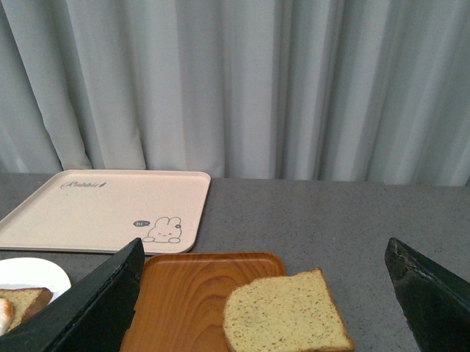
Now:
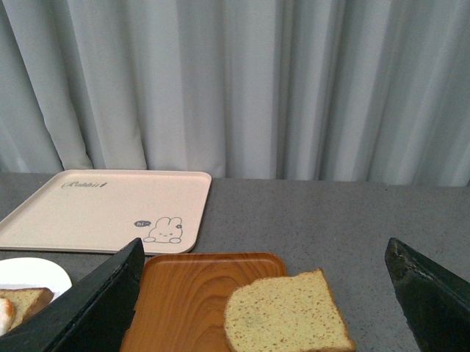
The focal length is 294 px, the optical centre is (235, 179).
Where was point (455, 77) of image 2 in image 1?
[454, 77]
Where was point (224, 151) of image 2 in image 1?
[223, 151]
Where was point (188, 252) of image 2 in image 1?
[187, 252]
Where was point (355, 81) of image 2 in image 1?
[354, 81]
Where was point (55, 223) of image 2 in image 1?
[54, 223]
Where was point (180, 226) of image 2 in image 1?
[179, 226]
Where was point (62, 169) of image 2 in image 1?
[61, 169]
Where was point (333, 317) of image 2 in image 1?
[331, 316]
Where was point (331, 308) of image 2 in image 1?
[330, 307]
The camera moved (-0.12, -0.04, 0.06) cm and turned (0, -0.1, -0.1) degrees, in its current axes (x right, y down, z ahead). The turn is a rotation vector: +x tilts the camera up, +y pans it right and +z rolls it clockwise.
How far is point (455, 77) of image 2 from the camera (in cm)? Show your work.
Match in image 1: (454, 77)
Lens distortion: small
With the camera's turn undone = (454, 77) rotated by (0, 0.1, 0.1) degrees = (455, 77)
Shift in x = 455 - 455 = 0 px, too small to triangulate
Estimated depth: about 57.5 cm
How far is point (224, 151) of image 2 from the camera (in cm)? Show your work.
Match in image 1: (223, 151)
Lens distortion: small
With the camera's turn undone = (223, 151) rotated by (0, 0.1, 0.1) degrees = (224, 151)
Shift in x = 224 - 224 = 0 px, too small to triangulate
Estimated depth: about 68.3 cm
